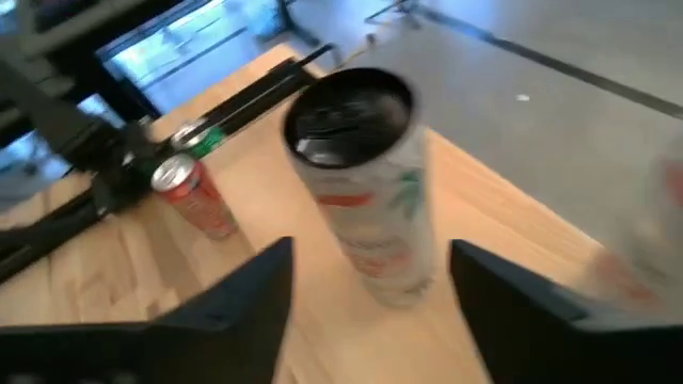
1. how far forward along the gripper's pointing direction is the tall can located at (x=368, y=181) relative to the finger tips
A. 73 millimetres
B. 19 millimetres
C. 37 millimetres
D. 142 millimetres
C
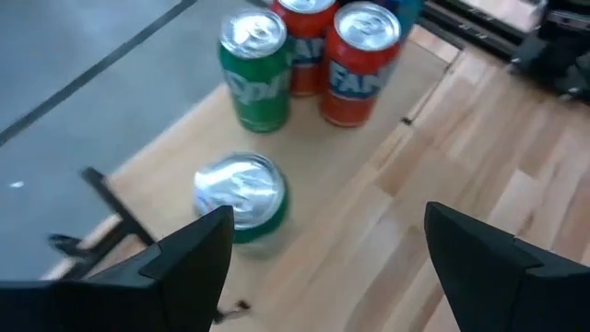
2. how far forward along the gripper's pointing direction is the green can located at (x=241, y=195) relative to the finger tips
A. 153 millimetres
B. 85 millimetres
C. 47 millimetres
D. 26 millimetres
B
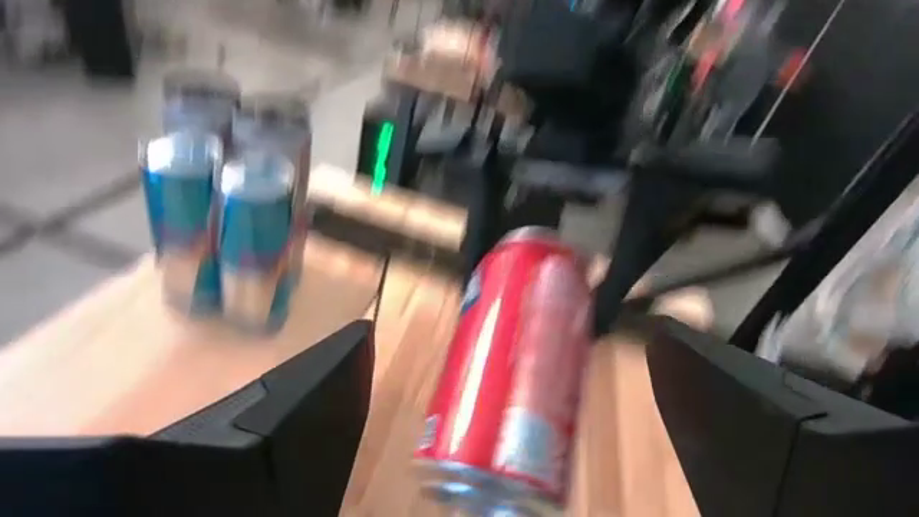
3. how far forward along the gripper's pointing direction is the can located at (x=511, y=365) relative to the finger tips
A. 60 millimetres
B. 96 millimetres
A
